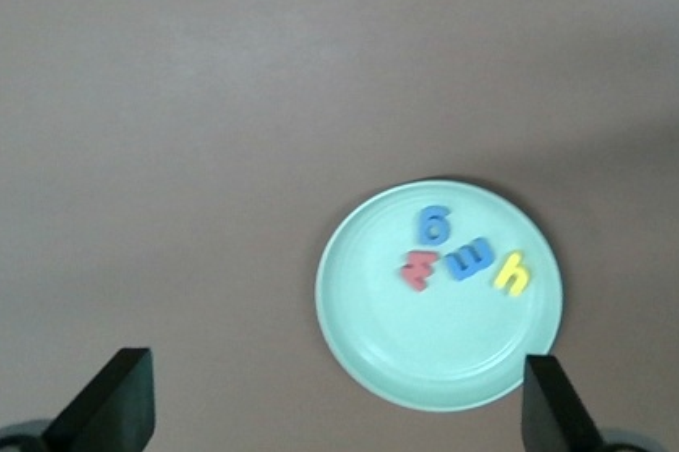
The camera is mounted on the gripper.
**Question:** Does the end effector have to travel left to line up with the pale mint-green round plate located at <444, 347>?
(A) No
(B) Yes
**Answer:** (A)

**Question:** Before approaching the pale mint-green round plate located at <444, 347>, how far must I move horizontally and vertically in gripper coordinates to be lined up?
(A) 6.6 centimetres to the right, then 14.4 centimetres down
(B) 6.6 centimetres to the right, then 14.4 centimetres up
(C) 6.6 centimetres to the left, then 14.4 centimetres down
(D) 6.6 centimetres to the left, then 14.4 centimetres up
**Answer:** (A)

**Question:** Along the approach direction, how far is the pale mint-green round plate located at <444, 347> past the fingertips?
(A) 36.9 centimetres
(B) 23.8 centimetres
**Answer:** (A)

